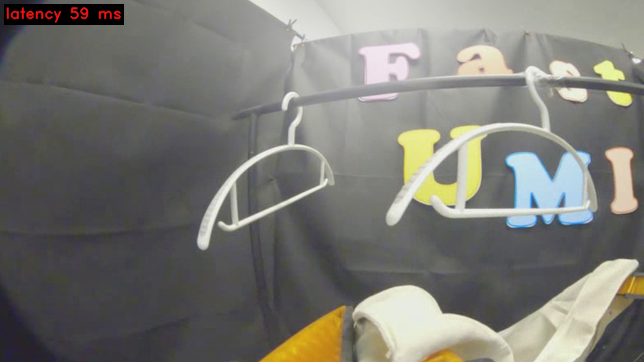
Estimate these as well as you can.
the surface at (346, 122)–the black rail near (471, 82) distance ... 76.5cm.
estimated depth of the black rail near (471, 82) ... 26.7cm.
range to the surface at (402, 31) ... 101.1cm.
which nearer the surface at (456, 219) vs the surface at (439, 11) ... The surface at (456, 219).
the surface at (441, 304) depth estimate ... 70.9cm.
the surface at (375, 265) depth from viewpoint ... 82.6cm.
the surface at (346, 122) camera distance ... 101.7cm.
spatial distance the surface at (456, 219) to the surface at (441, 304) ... 33.4cm.
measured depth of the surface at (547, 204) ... 61.5cm.
